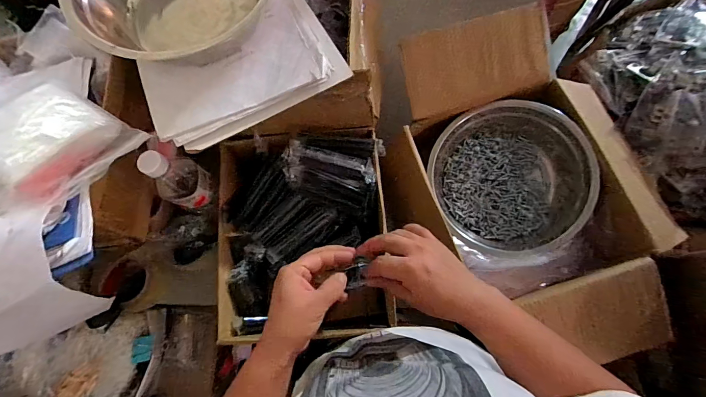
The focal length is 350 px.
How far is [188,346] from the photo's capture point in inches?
25.62

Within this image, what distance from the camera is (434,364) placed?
336 mm

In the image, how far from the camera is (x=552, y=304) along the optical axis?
0.515 meters

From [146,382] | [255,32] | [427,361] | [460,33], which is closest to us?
[427,361]

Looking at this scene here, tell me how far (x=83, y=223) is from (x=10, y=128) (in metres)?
0.160

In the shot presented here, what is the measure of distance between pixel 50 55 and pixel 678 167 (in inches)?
41.30

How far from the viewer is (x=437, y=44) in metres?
0.556

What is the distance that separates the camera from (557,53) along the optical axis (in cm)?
189.9

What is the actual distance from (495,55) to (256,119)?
38.7 centimetres

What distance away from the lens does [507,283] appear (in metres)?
0.568

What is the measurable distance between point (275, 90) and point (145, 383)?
1.775ft

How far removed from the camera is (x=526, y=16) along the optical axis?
1.784 ft

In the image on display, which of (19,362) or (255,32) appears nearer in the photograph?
(255,32)

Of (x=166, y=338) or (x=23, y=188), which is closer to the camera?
(x=23, y=188)

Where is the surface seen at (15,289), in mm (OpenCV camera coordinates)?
(-342, 92, 358)

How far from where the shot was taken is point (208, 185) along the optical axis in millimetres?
550

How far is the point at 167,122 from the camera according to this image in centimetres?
43.2

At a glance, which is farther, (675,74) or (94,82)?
(675,74)

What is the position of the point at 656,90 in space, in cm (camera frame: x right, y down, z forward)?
(52.8, -18.7, 61.4)

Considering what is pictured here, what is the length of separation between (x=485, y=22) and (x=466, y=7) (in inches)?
13.17

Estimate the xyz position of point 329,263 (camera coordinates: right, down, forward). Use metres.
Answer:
(-0.026, 0.073, 0.401)

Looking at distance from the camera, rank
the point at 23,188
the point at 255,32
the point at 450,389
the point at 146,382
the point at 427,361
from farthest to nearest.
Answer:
the point at 146,382 > the point at 255,32 > the point at 23,188 > the point at 427,361 > the point at 450,389

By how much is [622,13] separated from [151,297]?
1.045m
